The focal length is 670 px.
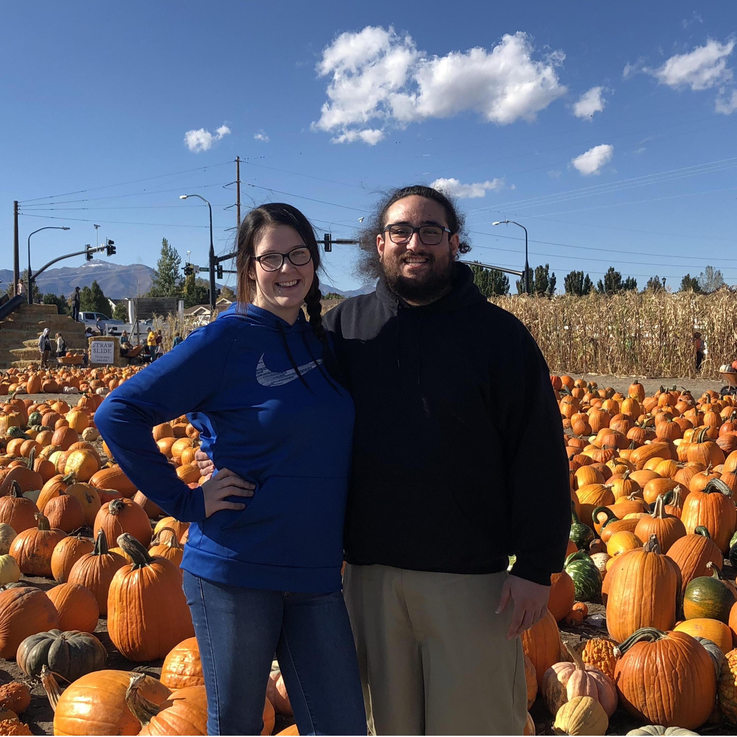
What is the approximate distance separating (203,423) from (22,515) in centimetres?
361

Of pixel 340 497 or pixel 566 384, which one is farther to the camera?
pixel 566 384

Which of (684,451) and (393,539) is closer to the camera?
(393,539)

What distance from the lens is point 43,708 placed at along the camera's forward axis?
2891 millimetres

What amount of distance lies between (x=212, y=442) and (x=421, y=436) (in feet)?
2.10

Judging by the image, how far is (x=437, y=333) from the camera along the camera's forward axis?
7.21 ft

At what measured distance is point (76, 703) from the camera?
8.42 ft

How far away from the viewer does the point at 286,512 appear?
1910mm

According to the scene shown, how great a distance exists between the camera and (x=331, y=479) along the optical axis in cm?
200

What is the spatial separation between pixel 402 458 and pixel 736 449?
240 inches

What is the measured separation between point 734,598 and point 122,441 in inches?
126

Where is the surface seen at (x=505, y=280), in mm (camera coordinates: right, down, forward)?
(14117, -9065, 69125)

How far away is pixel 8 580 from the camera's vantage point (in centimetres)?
409

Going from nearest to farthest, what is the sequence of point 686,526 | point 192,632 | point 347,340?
point 347,340, point 192,632, point 686,526

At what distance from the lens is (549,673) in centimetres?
281

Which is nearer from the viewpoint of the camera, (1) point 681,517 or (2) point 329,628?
(2) point 329,628

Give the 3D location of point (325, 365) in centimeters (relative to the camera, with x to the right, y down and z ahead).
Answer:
(-14, -1, 214)

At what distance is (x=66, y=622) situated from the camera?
352cm

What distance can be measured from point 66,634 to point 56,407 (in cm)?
851

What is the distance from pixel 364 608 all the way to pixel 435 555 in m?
0.33

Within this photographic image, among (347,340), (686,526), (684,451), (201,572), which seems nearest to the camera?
(201,572)

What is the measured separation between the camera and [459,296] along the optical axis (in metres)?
2.23

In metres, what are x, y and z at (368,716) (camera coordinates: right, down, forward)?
(0.00, 1.19, 2.30)
